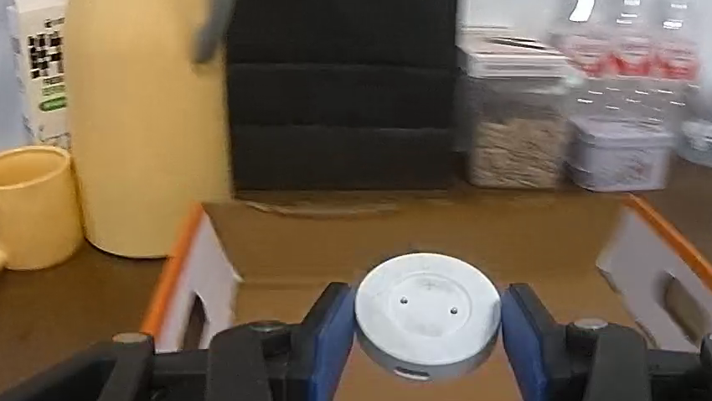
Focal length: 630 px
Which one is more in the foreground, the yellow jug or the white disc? white disc
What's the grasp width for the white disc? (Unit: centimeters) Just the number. 3.1
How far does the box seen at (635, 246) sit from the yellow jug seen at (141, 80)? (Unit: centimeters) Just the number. 39.4
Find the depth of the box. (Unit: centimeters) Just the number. 45.4
